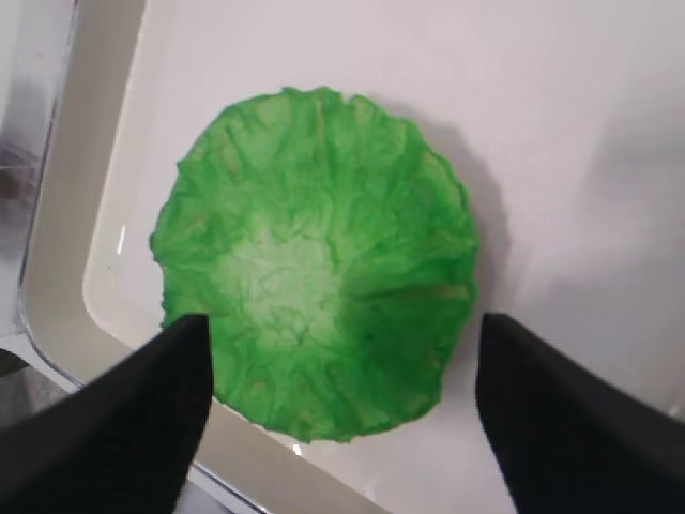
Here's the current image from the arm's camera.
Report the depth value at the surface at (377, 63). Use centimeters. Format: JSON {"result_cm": 17.6}
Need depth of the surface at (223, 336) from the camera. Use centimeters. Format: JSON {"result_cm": 19.0}
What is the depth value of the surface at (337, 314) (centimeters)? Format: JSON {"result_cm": 17.2}
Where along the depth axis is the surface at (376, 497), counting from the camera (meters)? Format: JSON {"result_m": 0.201}
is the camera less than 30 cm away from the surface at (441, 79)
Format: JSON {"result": true}
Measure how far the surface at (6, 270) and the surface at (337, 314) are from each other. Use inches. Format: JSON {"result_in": 7.7}
